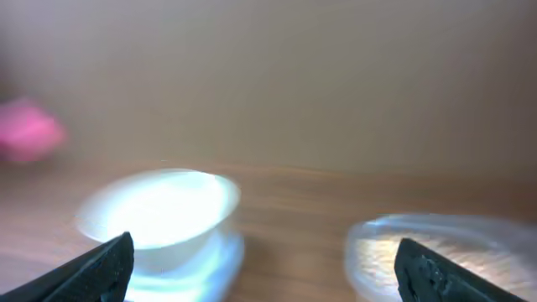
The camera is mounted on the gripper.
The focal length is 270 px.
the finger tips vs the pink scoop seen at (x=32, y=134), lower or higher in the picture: lower
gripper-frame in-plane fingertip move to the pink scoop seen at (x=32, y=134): 27.8 cm to the left and 4.4 cm down
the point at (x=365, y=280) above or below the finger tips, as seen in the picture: below
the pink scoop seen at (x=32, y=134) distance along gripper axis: 22.4 cm
